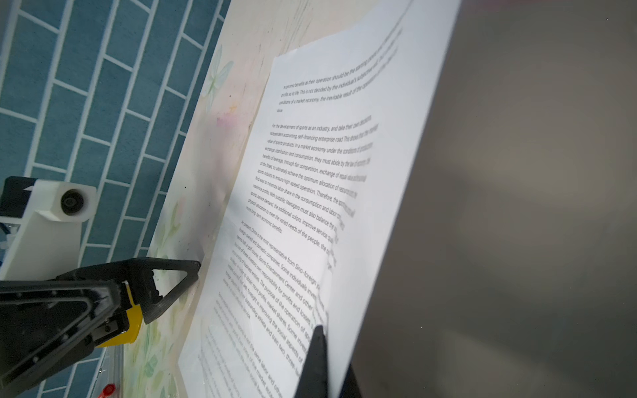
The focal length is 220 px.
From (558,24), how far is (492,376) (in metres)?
0.109

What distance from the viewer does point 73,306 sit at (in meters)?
0.131

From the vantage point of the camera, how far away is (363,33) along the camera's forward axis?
0.140 metres

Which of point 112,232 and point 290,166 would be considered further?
point 112,232

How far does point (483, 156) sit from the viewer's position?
0.081 m

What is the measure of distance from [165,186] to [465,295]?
550 millimetres

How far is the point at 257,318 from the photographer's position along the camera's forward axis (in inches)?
6.11

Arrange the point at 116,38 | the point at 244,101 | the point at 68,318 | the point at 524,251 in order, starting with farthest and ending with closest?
the point at 116,38 > the point at 244,101 > the point at 68,318 > the point at 524,251

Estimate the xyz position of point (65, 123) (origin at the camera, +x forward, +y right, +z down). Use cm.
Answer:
(35.1, -40.6, -12.4)

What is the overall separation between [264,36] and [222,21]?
26.5 cm

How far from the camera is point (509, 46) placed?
82 millimetres

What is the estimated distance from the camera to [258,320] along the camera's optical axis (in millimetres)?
153

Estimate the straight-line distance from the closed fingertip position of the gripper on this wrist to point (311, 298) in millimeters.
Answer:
30

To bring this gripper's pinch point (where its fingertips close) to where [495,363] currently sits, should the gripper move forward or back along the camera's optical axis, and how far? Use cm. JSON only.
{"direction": "back", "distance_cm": 2.6}

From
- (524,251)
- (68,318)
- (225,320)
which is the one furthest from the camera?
(225,320)

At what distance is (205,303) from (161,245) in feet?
0.736

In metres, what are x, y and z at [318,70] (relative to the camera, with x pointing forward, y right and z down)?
(0.167, -0.003, -0.096)

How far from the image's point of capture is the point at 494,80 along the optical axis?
84 mm

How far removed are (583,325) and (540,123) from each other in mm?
56

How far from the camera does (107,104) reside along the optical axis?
0.372 meters

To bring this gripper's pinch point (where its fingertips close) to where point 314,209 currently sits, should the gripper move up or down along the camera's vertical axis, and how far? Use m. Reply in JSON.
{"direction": "up", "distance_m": 0.049}

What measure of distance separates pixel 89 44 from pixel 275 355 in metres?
0.494

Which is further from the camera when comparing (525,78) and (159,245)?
(159,245)

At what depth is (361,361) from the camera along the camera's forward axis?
97mm

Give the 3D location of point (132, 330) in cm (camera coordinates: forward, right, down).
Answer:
(23.1, -19.9, 11.9)

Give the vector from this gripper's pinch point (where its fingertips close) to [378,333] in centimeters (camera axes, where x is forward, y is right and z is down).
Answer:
(0.0, 2.4, -0.1)

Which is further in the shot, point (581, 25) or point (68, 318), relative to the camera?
point (68, 318)
